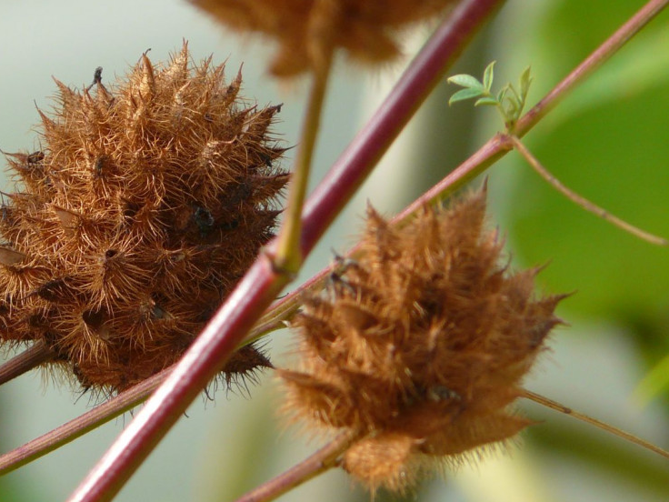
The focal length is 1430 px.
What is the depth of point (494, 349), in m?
0.099
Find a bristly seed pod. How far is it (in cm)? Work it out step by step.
Position in the image: (129, 224)
Edges: (41, 341), (240, 75)
Apparent size = sqrt((240 - 41)**2 + (341 - 75)**2) = 332 px
Real size ~ 2.8 cm
Depth = focal length * real size / apparent size = 1430 * 2.8 / 332 = 12.1 cm
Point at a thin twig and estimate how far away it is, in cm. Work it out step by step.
Position in the image: (302, 171)
Edges: (283, 272), (324, 55)
Apparent size = sqrt((324 - 283)**2 + (272 - 55)**2) = 221 px
Real size ~ 1.4 cm
Depth = focal length * real size / apparent size = 1430 * 1.4 / 221 = 9.1 cm
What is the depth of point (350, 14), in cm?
8.3
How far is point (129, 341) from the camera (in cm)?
12.2
